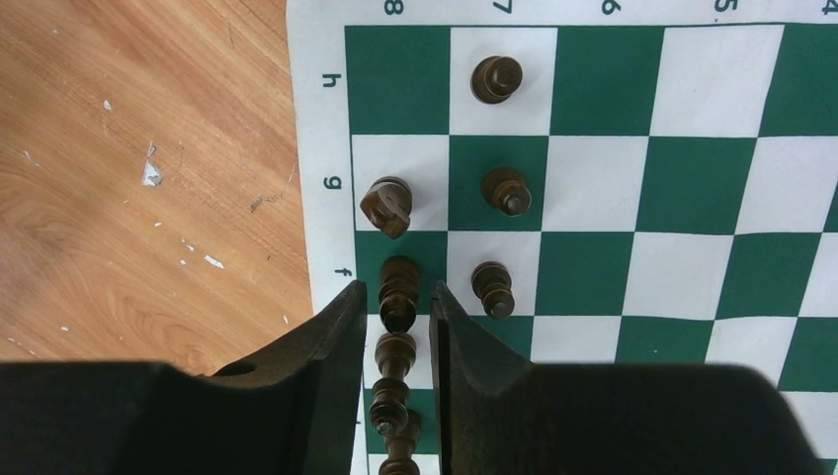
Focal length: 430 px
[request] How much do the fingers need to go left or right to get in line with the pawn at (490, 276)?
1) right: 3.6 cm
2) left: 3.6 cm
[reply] 1
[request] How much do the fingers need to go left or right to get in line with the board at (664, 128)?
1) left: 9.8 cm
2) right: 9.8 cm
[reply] 2
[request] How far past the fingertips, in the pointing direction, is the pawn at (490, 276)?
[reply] 1.5 cm
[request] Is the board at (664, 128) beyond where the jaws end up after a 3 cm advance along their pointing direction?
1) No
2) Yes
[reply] 2
